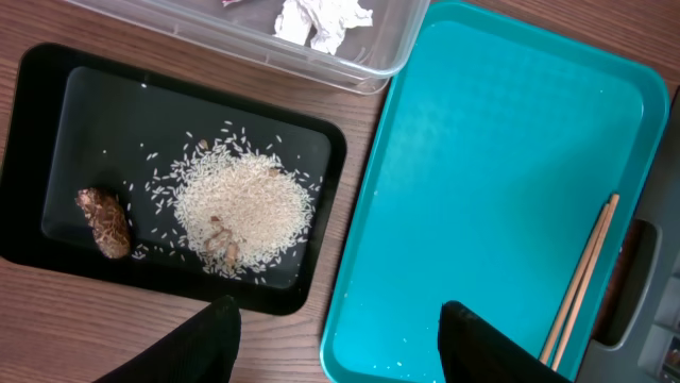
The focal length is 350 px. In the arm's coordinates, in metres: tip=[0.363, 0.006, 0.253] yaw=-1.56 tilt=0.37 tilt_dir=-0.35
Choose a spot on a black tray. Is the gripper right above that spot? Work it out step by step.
Black tray: at (96, 105)
Where the gripper would land: (306, 196)
Gap right in the picture ≈ -0.192 m
Gap up in the picture ≈ 0.085 m
Picture right, in the arm's axes = (cos(yaw), sin(yaw)) = (cos(-1.56), sin(-1.56)) = (0.011, -1.000)
Picture up, in the arm's axes = (-sin(yaw), cos(yaw)) = (1.000, 0.011)
Move = gap right · picture right + gap up · picture up = -0.192 · (0.011, -1.000) + 0.085 · (1.000, 0.011) = (0.083, 0.193) m
Goal = tip + move = (0.363, 0.006) + (0.083, 0.193) = (0.446, 0.199) m
Length of the move = √(0.083² + 0.193²) = 0.210 m
Lined up (within 0.02 m)? 0.210 ≥ 0.02, so no
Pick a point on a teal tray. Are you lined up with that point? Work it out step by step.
Teal tray: at (523, 122)
Where the gripper would land: (306, 196)
Gap right in the picture ≈ 0.232 m
Gap up in the picture ≈ 0.079 m
Picture right, in the arm's axes = (cos(yaw), sin(yaw)) = (cos(-1.56), sin(-1.56)) = (0.011, -1.000)
Picture up, in the arm's axes = (-sin(yaw), cos(yaw)) = (1.000, 0.011)
Move = gap right · picture right + gap up · picture up = 0.232 · (0.011, -1.000) + 0.079 · (1.000, 0.011) = (0.082, -0.231) m
Goal = tip + move = (0.363, 0.006) + (0.082, -0.231) = (0.445, -0.225) m
Length of the move = √(0.082² + (-0.231)²) = 0.245 m
Lined up (within 0.02 m)? 0.245 ≥ 0.02, so no
